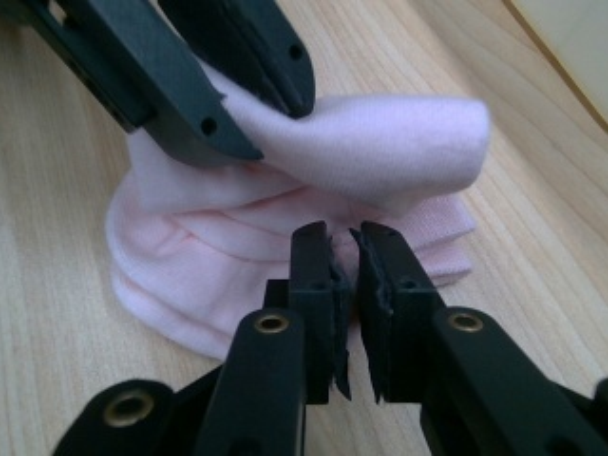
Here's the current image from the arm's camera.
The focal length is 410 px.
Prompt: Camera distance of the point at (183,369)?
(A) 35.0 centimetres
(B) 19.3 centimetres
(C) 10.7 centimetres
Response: (C)

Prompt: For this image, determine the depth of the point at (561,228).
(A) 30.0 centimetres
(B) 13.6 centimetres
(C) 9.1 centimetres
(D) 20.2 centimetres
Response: (B)

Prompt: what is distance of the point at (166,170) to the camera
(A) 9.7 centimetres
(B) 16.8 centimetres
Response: (A)

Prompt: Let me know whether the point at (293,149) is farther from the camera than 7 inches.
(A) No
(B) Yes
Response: (A)

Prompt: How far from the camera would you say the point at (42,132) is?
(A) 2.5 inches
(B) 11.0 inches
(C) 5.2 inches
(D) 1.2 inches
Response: (C)

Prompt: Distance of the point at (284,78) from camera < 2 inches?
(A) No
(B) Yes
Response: (A)

